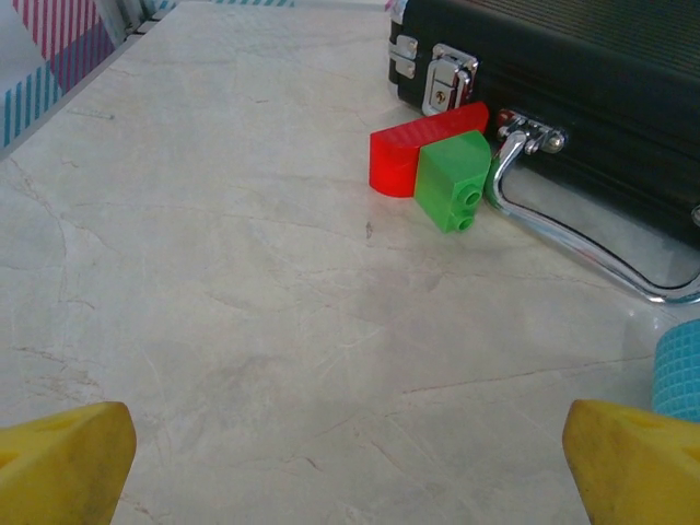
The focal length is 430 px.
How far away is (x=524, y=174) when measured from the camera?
0.227m

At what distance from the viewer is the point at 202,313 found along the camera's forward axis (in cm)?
18.0

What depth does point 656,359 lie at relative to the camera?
5.46 inches

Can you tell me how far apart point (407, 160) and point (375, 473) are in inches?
5.24

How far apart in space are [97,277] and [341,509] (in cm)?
14.5

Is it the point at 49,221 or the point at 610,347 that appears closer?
the point at 610,347

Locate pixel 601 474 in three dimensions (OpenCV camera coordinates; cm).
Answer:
(4.9, 4.0, 8.1)

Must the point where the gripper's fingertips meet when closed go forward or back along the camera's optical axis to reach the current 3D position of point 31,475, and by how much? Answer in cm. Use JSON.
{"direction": "back", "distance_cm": 2.8}

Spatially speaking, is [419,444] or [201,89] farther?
[201,89]

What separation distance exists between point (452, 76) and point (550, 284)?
0.116 meters

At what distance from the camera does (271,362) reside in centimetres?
16.5

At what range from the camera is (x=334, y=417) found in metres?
0.151

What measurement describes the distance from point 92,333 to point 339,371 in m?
0.103

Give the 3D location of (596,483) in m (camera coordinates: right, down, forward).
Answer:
(0.049, 0.043, 0.083)

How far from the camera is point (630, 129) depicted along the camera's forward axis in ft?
0.572

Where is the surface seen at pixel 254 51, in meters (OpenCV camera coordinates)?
(-0.069, -0.163, 0.329)

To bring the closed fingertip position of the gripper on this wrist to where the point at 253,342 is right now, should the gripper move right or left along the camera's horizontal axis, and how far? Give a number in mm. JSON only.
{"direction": "left", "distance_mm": 37}

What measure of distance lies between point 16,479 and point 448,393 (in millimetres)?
128

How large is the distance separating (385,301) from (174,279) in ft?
0.309

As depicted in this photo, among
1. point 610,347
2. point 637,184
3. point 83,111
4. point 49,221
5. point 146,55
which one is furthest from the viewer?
point 146,55

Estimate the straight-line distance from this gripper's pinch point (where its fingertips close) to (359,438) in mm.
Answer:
59

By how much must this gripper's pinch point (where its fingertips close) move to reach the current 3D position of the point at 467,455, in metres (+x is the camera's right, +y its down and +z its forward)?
(0.040, 0.028, 0.049)

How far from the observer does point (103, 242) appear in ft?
0.679

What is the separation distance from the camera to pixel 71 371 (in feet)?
0.541

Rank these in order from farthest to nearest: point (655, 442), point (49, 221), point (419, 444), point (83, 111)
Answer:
point (83, 111)
point (49, 221)
point (419, 444)
point (655, 442)

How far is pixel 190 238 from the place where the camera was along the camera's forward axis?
20.7cm

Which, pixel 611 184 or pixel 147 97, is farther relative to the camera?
pixel 147 97
